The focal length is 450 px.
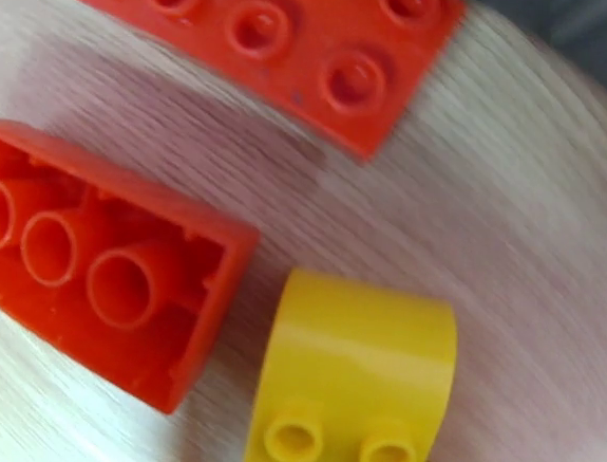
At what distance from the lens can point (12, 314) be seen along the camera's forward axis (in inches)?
2.67

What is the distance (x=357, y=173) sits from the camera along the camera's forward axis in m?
0.083

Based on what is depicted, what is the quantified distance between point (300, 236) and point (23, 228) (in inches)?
2.10

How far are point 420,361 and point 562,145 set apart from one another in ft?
0.175

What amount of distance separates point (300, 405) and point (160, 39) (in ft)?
0.207

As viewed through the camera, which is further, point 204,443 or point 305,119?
point 204,443

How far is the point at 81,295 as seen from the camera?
74 mm

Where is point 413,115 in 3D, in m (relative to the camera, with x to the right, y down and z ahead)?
(0.021, -0.022, 0.081)

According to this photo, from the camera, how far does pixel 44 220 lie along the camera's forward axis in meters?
0.068

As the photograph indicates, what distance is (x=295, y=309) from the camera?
0.070 metres

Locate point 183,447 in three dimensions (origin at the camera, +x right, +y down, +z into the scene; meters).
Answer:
(-0.028, 0.050, 0.092)

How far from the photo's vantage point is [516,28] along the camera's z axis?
7.7 cm

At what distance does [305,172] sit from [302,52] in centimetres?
2.6

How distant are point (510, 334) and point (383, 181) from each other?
41 mm

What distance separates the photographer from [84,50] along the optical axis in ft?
0.280

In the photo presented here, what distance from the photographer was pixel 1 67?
8.8cm

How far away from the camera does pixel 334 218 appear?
0.275ft

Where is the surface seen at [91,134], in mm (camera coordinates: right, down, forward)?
(-46, -22, 87)

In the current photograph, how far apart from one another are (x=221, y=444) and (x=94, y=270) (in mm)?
51

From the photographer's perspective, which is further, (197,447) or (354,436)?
(197,447)

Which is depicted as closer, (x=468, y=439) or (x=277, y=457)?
(x=277, y=457)
